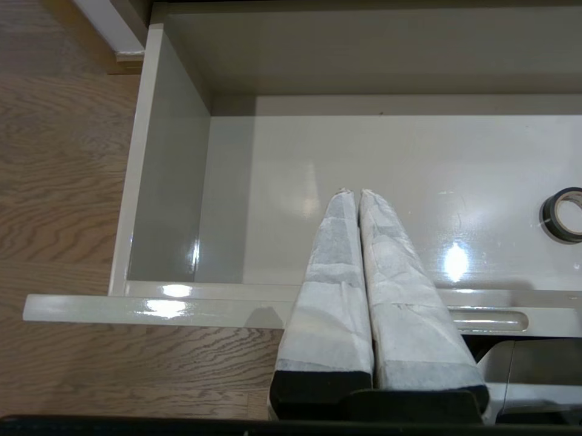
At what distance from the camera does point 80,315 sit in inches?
10.89

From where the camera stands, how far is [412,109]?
50.0 centimetres

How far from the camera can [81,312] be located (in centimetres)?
27.6

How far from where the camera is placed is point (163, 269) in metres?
0.381
